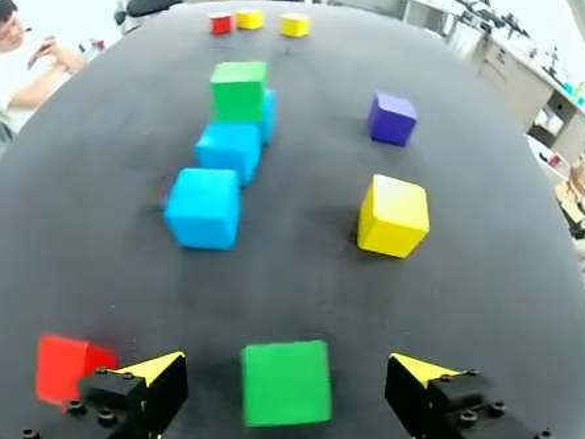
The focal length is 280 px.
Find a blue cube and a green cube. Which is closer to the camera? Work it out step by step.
Blue cube: pixel (203, 203), depth ≈ 12.6 cm
Green cube: pixel (286, 375), depth ≈ 9.5 cm
Depths: 9.5 < 12.6
Answer: green cube
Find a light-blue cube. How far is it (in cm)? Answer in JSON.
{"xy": [227, 145], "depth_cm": 14.5}
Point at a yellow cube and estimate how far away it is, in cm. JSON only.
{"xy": [394, 224], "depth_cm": 13.0}
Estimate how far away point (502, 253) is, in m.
0.16
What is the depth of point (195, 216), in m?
0.12
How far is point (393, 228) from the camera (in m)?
0.13
